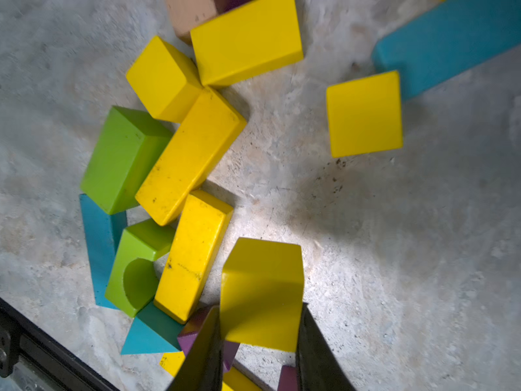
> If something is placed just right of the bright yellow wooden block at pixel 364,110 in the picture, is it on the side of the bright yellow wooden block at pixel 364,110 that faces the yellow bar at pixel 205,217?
no
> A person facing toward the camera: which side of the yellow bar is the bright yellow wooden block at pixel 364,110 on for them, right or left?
left
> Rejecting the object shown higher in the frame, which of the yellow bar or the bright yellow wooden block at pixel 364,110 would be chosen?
the yellow bar
